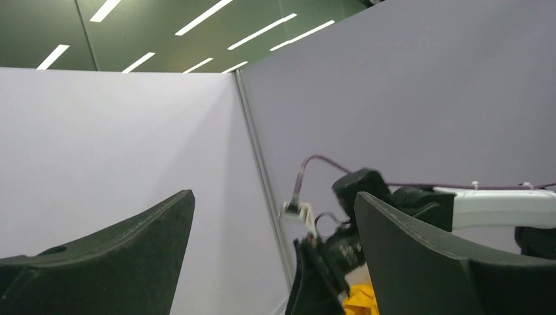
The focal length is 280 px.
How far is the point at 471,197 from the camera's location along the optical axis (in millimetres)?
412

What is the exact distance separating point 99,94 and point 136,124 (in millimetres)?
119

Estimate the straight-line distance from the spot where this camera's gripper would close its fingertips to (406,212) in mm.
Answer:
306

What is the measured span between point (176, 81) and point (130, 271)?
0.96m

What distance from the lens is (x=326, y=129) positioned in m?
1.02

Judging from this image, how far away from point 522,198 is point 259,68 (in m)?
0.95

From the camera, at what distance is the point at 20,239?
567mm

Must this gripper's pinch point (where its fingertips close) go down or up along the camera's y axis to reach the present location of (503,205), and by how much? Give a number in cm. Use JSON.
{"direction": "down", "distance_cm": 4.8}

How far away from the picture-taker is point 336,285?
36.4cm

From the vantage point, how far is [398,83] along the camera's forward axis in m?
0.88

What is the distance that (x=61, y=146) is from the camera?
0.66 metres

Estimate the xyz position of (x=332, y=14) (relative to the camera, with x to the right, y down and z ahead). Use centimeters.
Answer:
(72.3, -201.2, 384.4)

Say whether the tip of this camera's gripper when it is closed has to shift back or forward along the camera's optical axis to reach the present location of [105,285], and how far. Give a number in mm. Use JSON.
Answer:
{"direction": "back", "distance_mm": 77}

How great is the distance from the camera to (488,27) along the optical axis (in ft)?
2.44

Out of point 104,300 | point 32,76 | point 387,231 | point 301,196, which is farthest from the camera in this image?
point 301,196

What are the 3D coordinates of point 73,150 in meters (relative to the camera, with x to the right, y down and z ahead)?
(-0.498, -0.025, 0.673)

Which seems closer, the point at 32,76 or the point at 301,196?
the point at 32,76

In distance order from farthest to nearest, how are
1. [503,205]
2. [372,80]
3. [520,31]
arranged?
[372,80]
[520,31]
[503,205]

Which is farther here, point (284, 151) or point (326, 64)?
point (284, 151)

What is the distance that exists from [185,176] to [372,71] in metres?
0.69

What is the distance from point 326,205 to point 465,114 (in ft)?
1.71

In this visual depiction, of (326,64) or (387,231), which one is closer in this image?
(387,231)

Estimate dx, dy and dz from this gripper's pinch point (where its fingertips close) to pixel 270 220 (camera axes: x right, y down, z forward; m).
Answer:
(-0.035, 0.228, 1.009)

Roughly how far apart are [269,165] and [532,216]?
859 millimetres

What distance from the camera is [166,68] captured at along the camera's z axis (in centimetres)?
263.9

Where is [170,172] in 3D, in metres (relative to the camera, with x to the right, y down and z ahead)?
(-0.331, 0.035, 0.857)

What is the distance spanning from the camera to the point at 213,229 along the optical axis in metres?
0.93
